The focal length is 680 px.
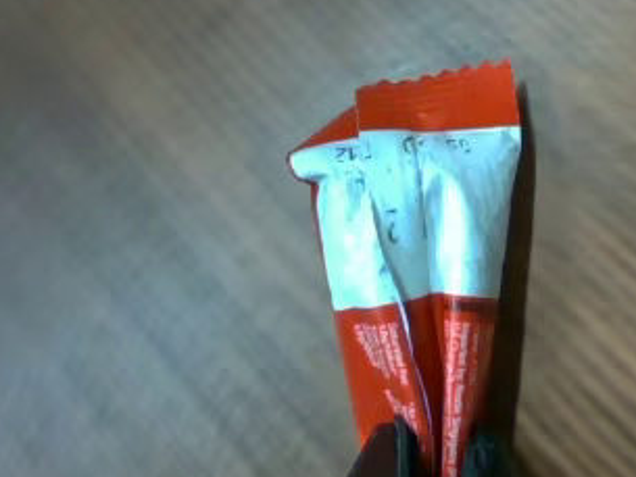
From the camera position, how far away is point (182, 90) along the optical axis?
0.124m

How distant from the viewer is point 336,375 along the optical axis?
0.110 metres

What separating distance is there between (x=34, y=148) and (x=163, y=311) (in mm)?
41

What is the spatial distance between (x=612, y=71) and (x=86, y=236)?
0.310ft

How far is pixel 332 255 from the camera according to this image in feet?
0.328

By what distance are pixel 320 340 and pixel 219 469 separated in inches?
1.07

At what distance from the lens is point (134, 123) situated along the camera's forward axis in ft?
0.418

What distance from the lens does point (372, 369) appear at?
97 millimetres

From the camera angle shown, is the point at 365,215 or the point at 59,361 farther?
the point at 59,361

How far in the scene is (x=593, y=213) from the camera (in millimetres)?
97

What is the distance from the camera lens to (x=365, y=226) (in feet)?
0.319

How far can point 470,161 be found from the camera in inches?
3.70

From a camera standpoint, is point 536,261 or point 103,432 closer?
point 536,261

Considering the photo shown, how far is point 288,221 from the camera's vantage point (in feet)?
0.378

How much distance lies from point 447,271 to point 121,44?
0.251 feet

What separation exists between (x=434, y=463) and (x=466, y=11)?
69mm

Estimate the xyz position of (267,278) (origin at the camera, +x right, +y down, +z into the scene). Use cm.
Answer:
(-0.8, 0.6, 11.6)

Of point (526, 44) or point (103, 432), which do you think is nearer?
point (526, 44)

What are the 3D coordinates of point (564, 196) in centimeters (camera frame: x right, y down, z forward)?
(3.8, -0.6, 9.9)

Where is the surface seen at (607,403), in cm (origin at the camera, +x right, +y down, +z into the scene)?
(4.2, 2.4, 9.4)
